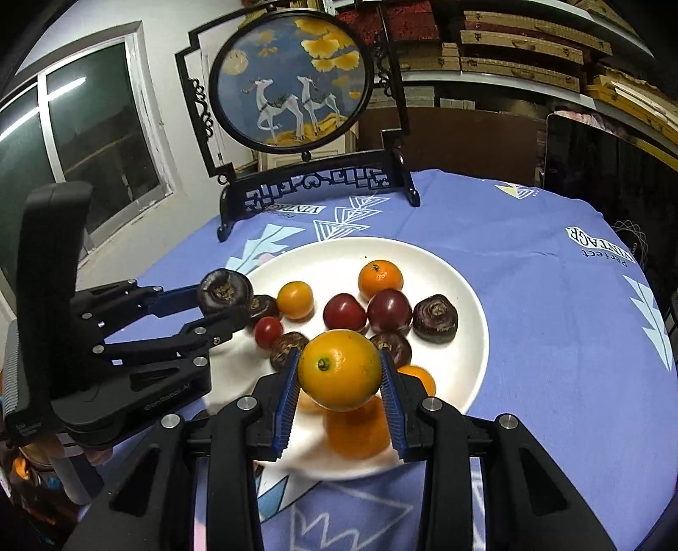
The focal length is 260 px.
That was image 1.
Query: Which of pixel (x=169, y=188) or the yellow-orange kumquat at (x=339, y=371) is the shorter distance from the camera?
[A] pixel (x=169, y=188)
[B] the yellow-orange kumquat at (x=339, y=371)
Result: B
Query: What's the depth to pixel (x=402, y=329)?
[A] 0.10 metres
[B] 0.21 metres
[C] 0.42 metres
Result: B
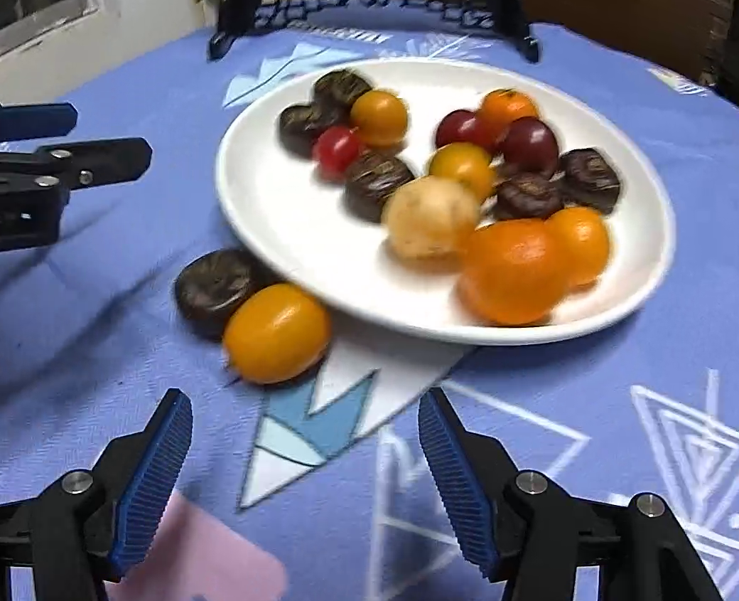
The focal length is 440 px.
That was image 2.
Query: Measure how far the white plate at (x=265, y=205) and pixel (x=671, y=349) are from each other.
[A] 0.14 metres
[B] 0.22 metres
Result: B
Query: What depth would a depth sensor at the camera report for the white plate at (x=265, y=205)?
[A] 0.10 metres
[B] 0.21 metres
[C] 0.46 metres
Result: B
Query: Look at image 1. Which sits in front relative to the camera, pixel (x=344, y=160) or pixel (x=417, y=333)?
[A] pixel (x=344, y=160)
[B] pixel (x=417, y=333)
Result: B
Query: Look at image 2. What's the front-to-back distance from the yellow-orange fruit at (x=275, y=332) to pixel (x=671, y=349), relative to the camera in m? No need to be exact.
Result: 0.03 metres
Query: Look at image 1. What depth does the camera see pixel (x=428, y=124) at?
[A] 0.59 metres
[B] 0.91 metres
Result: B
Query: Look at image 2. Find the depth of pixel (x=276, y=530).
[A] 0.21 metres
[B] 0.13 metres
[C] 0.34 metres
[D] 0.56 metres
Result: B
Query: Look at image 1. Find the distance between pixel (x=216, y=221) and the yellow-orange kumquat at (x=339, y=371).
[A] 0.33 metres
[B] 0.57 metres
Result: B
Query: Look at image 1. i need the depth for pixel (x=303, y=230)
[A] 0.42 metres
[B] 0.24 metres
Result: A
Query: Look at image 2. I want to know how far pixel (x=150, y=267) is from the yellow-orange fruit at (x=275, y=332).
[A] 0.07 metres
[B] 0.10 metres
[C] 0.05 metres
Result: B
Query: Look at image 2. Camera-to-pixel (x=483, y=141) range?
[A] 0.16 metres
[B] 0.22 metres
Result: B
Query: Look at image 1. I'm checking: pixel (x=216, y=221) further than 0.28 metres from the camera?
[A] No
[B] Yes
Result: B
